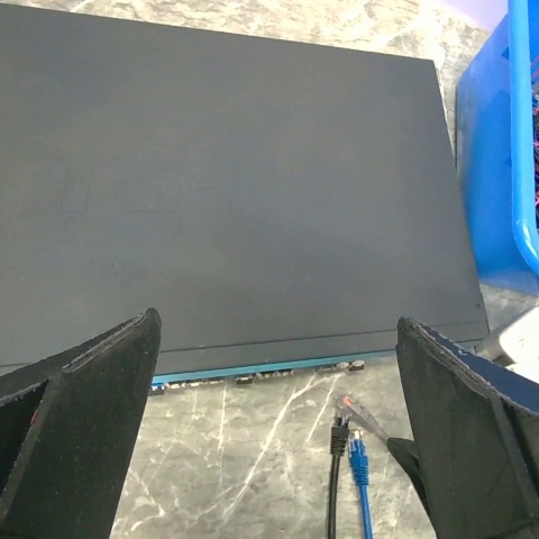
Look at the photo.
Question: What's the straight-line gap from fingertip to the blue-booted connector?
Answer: About 10.2 inches from the blue-booted connector.

